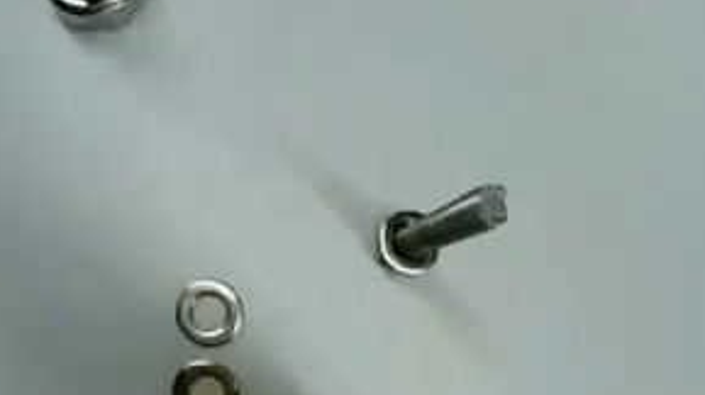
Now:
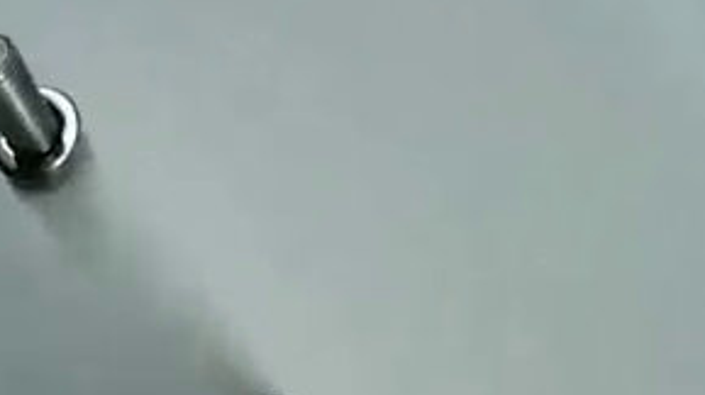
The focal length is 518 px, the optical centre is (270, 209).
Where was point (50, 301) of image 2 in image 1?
[127, 145]
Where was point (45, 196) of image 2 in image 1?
[107, 36]
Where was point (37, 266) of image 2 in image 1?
[108, 111]
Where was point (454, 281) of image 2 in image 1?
[545, 90]
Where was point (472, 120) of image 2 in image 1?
out of view
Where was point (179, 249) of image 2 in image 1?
[268, 71]
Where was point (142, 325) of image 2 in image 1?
[241, 154]
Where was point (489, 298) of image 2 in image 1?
[579, 108]
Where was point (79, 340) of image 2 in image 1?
[168, 182]
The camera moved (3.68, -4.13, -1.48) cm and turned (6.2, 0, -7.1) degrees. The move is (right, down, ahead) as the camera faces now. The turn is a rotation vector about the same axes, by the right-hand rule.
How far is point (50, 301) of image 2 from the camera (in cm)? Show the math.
In image 1: (127, 145)
Lens distortion: too large to triangulate
Depth: about 17.2 cm
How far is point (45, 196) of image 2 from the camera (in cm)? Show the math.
In image 1: (107, 36)
Lens distortion: too large to triangulate
Depth: about 18.4 cm
